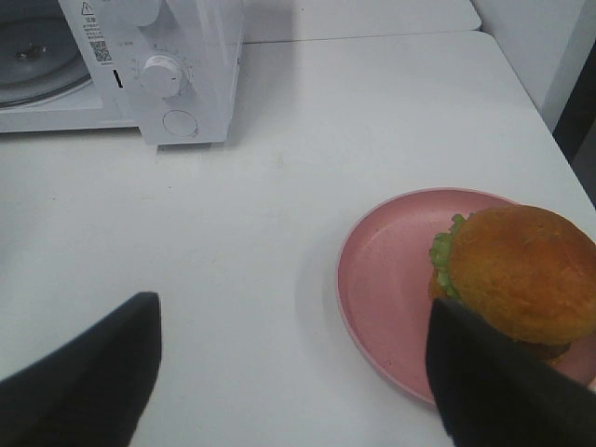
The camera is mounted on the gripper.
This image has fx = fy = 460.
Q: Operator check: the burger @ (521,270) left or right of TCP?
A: Right.
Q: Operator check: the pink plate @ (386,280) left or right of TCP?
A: Right.
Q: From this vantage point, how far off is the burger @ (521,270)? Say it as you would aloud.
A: Thirty centimetres.
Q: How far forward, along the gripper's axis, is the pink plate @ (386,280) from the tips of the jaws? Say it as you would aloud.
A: Twenty-five centimetres.
